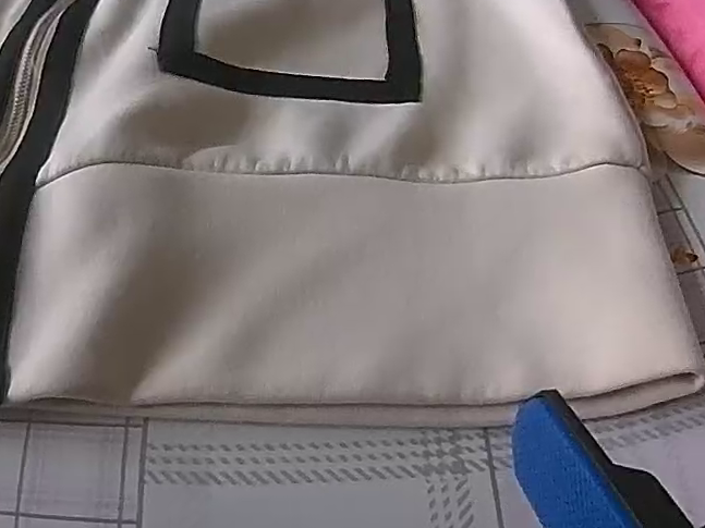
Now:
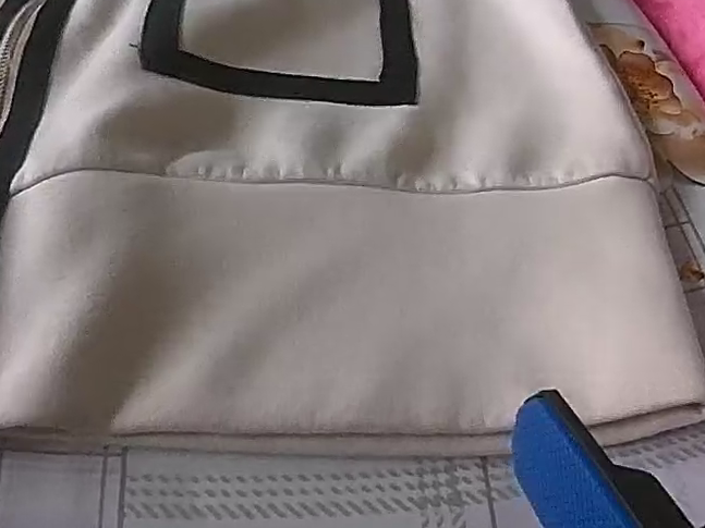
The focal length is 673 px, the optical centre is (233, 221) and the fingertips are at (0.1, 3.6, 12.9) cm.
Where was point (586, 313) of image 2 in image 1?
[583, 294]
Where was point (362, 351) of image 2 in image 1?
[369, 329]
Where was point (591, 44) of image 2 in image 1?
[588, 43]
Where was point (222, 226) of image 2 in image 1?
[237, 215]
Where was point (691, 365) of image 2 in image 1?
[684, 342]
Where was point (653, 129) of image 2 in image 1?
[647, 121]
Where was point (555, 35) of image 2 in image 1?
[553, 35]
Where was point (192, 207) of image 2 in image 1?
[208, 197]
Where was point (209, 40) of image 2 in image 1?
[223, 43]
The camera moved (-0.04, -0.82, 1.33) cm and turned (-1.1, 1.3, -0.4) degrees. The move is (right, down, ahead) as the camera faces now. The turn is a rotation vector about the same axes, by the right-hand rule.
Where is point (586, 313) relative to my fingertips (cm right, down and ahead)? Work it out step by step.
Same point in image 1: (583, 294)
Lens distortion: too large to triangulate
Depth by eye ≈ 18.4 cm
Right of the camera ≈ 10.8 cm
Down from the camera ≈ 2.8 cm
From the fingertips = (right, down, depth) - fingertips = (10.8, 2.8, 18.4) - (0.1, 3.6, 12.9) = (10.7, -0.8, 5.5) cm
Between the fingers? no
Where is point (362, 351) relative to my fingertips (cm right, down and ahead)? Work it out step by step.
Same point in image 1: (369, 329)
Lens distortion: small
With the camera's turn undone = (369, 329) rotated by (1.1, -1.3, 0.4) degrees = (352, 316)
Shift in y = 316 - 351 = -35 px
Pixels from centre = 316 - 221 = 95 px
Depth = (focal length · move down - pixels from centre · move ahead) / shift = (673 · (-0.82) - 95 · 1.33) / (-35) = (-551.86 - 126.35) / (-35) = -678.21 / (-35) = 19.4 cm
Right of the camera = (x - centre x) · depth / focal length = (362 - 233) · 19.4 / 673 = 3.7 cm
Down from the camera = (y - centre y) · depth / focal length = (351 - 221) · 19.4 / 673 = 3.7 cm
From the fingertips = (right, down, depth) - fingertips = (3.7, 3.7, 19.4) - (0.1, 3.6, 12.9) = (3.6, 0.1, 6.5) cm
Between the fingers? no
